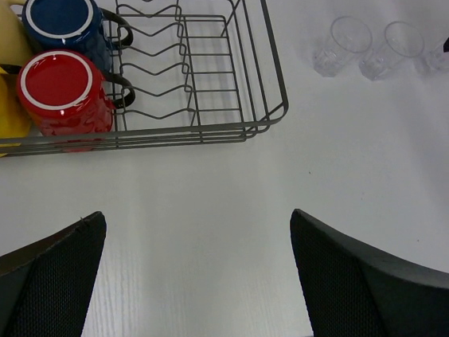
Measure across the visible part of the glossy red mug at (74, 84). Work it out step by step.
Actual size ≈ 8.4 cm
Edge pixels: (73, 52), (78, 133)
Size in pixels = sqrt((78 - 73)^2 + (133 - 52)^2) = 81 px
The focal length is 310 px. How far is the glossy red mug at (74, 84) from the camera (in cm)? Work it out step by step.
Distance = focal length * actual size / size in pixels = 310 * 8.4 / 81 = 32.1 cm
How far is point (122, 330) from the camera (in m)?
0.35
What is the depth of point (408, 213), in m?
0.44
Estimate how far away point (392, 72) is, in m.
0.52
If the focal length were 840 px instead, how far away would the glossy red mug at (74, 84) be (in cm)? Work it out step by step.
Distance = focal length * actual size / size in pixels = 840 * 8.4 / 81 = 87.1 cm
